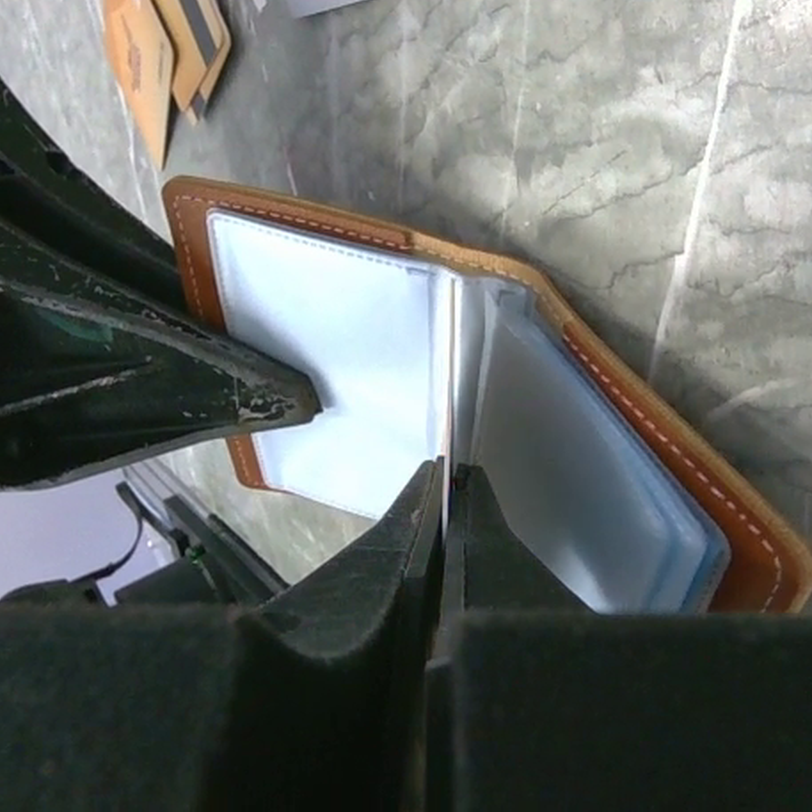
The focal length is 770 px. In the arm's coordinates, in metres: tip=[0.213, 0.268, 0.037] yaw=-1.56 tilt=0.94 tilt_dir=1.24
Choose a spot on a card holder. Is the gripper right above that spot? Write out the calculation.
Card holder: at (711, 500)
Where the gripper would land: (557, 427)
Error right in the picture ≈ 0.044 m
Error up in the picture ≈ 0.018 m (measured parallel to the ground, though from here the point appears below the landing spot)
Picture right, in the arm's axes = (cos(yaw), sin(yaw)) = (cos(-1.56), sin(-1.56)) = (0.011, -1.000)
Picture up, in the arm's axes = (-sin(yaw), cos(yaw)) = (1.000, 0.011)
Move = error right × picture right + error up × picture up = 0.044 × (0.011, -1.000) + 0.018 × (1.000, 0.011) = (0.018, -0.044) m
Target = tip + move = (0.213, 0.268) + (0.018, -0.044) = (0.231, 0.224) m
Length of the move = √(0.018² + (-0.044)²) = 0.048 m
Lined up (within 0.02 m)? 0.048 ≥ 0.02, so no
